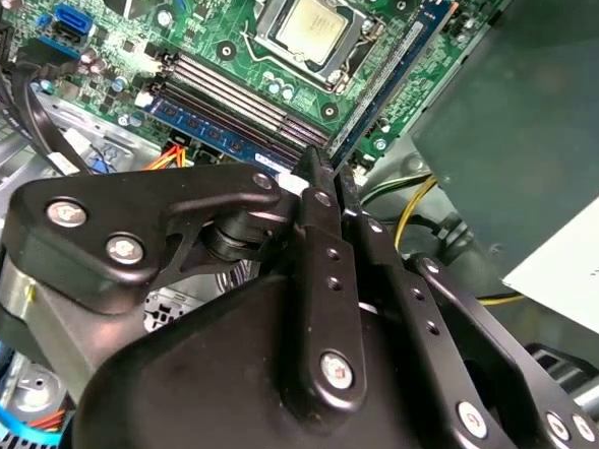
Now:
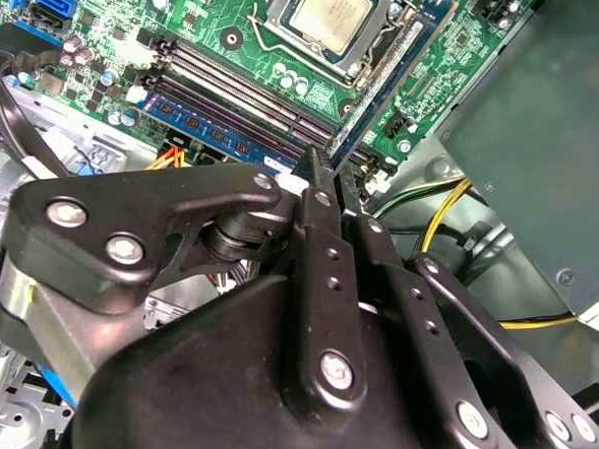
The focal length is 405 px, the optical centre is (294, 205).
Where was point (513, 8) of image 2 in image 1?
[468, 25]
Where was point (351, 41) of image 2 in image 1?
[330, 52]
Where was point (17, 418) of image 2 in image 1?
[39, 382]
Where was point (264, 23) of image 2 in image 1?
[255, 38]
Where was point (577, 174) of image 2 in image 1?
[511, 166]
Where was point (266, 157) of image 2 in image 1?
[257, 154]
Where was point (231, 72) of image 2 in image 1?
[226, 80]
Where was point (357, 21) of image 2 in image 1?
[335, 36]
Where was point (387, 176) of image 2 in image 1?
[366, 171]
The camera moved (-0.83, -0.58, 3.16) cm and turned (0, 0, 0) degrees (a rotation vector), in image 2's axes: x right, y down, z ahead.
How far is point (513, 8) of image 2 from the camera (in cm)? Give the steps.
Match in image 1: (468, 25)
Lens distortion: small
Corrected for the turn = (468, 25) rotated by (0, 0, 0) degrees = (468, 25)
Disparity in x = 468 - 513 = -45 px
Pixels from centre = 468 - 294 = 174 px
Depth = (focal length * move right - pixels from centre * move ahead) / disparity = (405 * (-0.83) - 174 * 3.16) / (-45) = (-336.15 - 549.84) / (-45) = -885.99 / (-45) = 19.7 cm
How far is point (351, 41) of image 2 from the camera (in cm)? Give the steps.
Match in image 1: (330, 52)
Lens distortion: small
Corrected for the turn = (330, 52) rotated by (0, 0, 0) degrees = (330, 52)
Disparity in x = 330 - 351 = -21 px
Pixels from centre = 330 - 294 = 36 px
Depth = (focal length * move right - pixels from centre * move ahead) / disparity = (405 * (-0.83) - 36 * 3.16) / (-21) = (-336.15 - 113.76) / (-21) = -449.91 / (-21) = 21.4 cm
